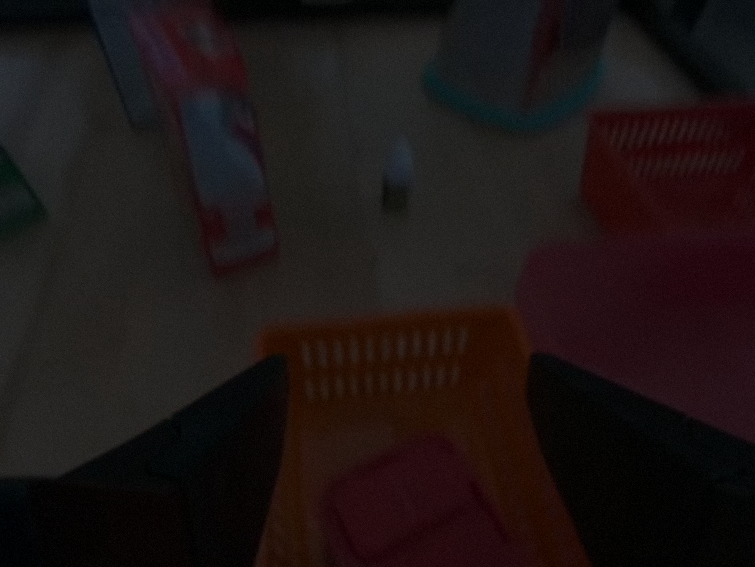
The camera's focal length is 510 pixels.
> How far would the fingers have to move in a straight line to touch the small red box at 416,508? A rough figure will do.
About 6 cm straight-line.
